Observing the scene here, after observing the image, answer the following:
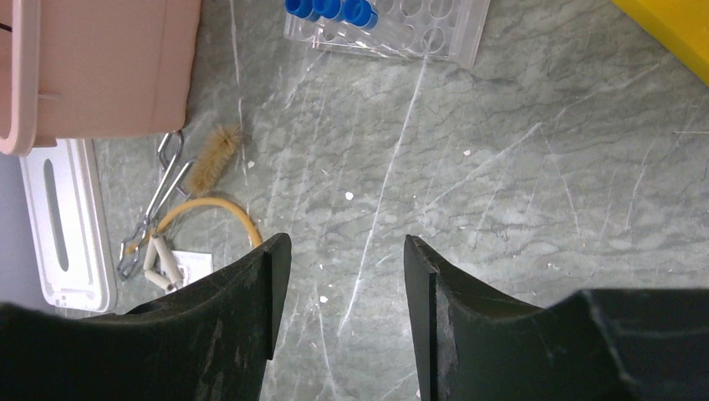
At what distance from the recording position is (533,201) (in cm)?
22.2

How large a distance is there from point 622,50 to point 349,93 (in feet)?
0.569

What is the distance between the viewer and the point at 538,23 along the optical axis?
211mm

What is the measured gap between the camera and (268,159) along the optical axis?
0.330 metres

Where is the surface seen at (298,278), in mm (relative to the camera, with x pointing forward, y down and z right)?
(325, 72, -56)

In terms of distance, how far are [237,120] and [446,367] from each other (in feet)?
1.038

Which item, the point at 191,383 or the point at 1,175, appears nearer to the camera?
the point at 191,383

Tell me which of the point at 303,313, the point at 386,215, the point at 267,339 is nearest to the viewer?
the point at 267,339

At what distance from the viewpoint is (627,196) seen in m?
0.197

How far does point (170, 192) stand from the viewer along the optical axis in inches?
16.10

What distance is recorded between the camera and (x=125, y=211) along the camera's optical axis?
1.539 feet

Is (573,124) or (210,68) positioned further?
(210,68)

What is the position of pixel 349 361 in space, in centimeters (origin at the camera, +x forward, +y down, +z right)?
(30.5, 13.7, -0.9)

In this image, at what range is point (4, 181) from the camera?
59.0 cm

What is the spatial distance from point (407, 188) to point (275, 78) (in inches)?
6.11

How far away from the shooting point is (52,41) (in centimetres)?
25.6

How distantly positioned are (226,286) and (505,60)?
209mm

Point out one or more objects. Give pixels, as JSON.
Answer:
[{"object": "blue-capped tubes", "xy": [330, 8]}]
